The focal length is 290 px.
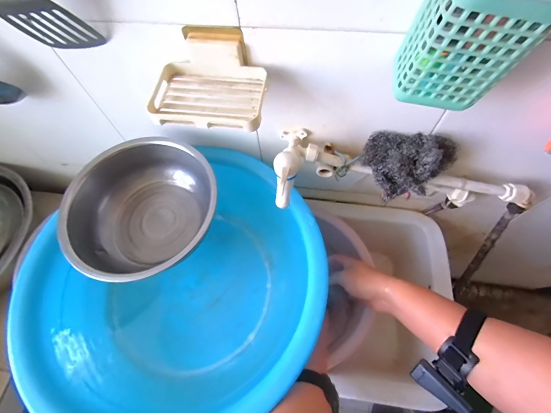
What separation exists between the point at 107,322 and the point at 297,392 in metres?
0.306

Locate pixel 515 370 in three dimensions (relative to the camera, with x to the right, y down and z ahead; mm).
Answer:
(250, 171, 307)

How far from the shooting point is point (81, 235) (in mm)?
417

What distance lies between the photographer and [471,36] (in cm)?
22.2

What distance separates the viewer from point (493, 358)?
1.063 feet

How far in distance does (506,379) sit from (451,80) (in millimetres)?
309

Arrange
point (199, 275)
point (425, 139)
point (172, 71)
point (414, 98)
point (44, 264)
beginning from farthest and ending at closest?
point (199, 275) > point (44, 264) > point (425, 139) > point (172, 71) > point (414, 98)

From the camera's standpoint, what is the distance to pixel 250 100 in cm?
34.5

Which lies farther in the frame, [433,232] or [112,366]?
[433,232]

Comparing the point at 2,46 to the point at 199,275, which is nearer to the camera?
the point at 2,46

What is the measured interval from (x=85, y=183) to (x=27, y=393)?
267 mm

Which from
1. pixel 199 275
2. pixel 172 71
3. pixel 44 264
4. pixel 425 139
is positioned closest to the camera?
pixel 172 71

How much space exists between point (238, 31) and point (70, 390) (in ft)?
1.559

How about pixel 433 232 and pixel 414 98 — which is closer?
pixel 414 98

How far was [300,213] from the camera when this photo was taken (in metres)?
0.453

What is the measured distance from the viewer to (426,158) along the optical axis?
1.235ft

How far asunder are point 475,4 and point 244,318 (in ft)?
1.607

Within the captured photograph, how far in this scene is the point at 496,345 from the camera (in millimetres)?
328

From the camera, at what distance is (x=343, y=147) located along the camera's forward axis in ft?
1.507

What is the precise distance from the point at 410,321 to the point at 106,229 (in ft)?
1.517

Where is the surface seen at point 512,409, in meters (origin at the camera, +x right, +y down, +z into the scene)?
(0.243, 0.208, 0.302)

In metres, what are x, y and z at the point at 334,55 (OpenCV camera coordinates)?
(0.067, -0.171, 0.334)

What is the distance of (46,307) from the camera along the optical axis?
0.419m
